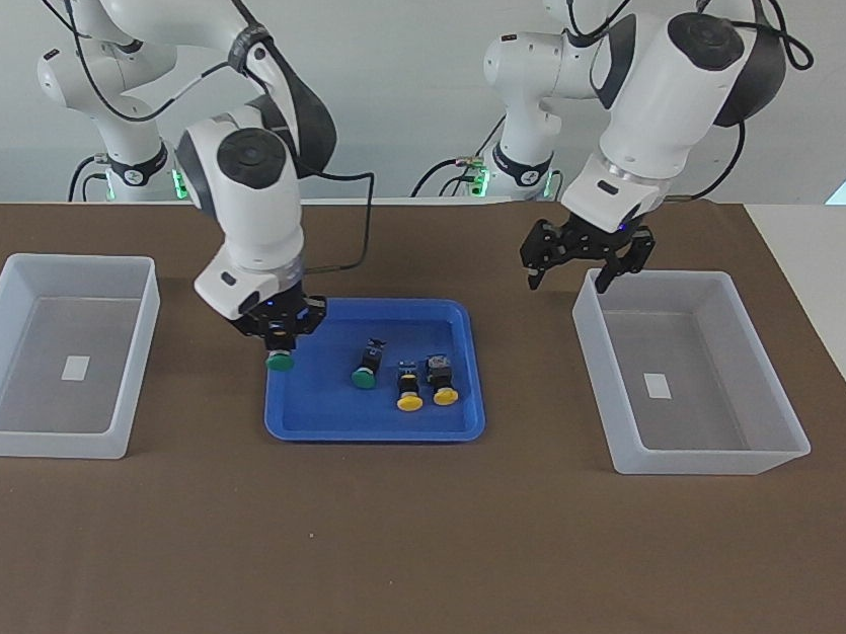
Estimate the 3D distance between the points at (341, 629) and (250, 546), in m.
0.16
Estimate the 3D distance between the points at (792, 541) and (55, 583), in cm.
101.3
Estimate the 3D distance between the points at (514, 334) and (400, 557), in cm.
43.3
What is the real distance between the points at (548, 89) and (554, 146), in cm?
14.6
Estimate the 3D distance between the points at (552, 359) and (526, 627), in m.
0.43
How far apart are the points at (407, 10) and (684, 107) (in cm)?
117.4
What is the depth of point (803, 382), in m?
1.03
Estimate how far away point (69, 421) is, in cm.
95.3
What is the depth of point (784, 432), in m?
0.90
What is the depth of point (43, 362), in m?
1.01
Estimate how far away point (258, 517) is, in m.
0.88
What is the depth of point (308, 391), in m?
0.99
